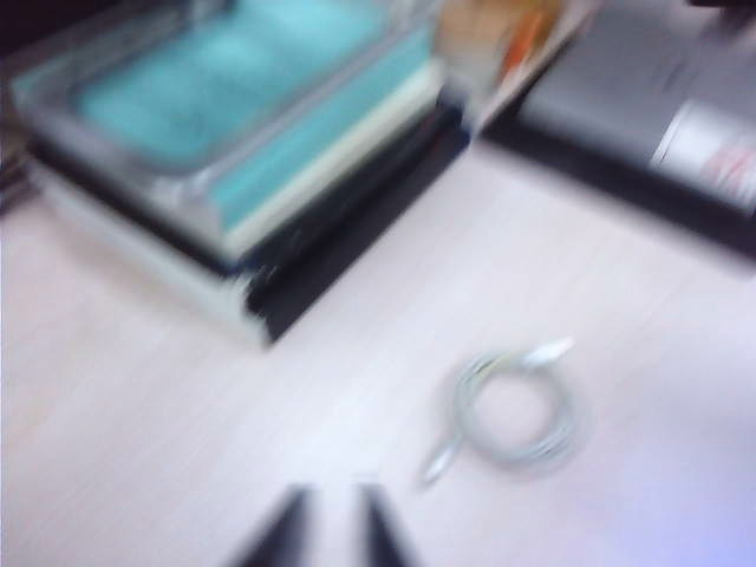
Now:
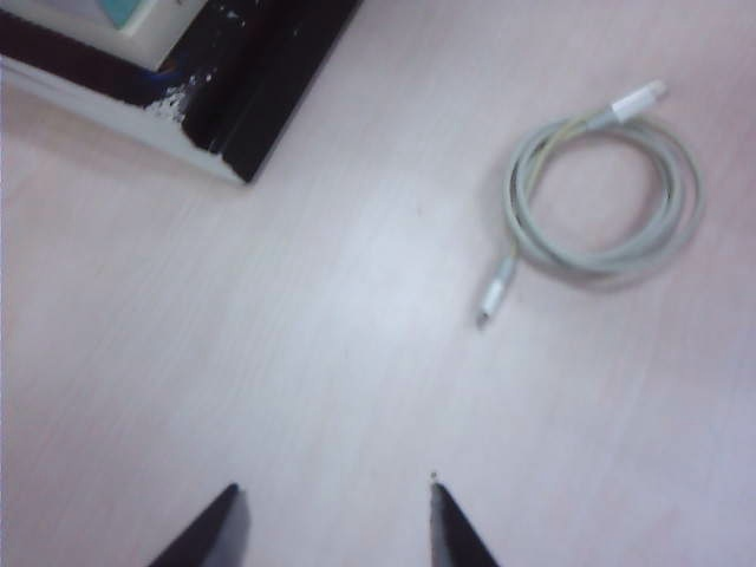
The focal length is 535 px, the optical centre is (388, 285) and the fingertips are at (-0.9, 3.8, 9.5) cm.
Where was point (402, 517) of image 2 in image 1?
out of view
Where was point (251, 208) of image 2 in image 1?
[265, 365]
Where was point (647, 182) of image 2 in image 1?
[552, 406]
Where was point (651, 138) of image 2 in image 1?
[557, 377]
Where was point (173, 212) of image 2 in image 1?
[204, 355]
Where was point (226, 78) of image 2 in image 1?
[281, 272]
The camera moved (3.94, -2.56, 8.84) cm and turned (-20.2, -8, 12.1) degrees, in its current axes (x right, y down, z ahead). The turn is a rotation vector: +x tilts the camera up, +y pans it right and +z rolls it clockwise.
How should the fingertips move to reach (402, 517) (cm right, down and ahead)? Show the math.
Same point in image 1: out of view, so can't triangulate
Estimated depth ~ 21.3 cm
Right of the camera = (x - centre x) * depth / focal length = (402 - 388) * 21.3 / 535 = 0.6 cm
Down from the camera = (y - centre y) * depth / focal length = (517 - 285) * 21.3 / 535 = 9.2 cm
Offset = (right, down, depth) - fingertips = (0.6, 9.2, 21.3) - (-0.9, 3.8, 9.5) = (1.5, 5.4, 11.8) cm
Would closing now pinch that exact spot? no
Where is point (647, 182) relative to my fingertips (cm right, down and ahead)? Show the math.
Same point in image 1: (552, 406)
Lens distortion: small, but the shift is too small to rely on once the turn is undone
Estimated depth ~ 24.0 cm
Right of the camera = (x - centre x) * depth / focal length = (647 - 388) * 24.0 / 535 = 11.6 cm
Down from the camera = (y - centre y) * depth / focal length = (182 - 285) * 24.0 / 535 = -4.6 cm
Offset = (right, down, depth) - fingertips = (11.6, -4.6, 24.0) - (-0.9, 3.8, 9.5) = (12.5, -8.4, 14.5) cm
Would closing now pinch that exact spot? no
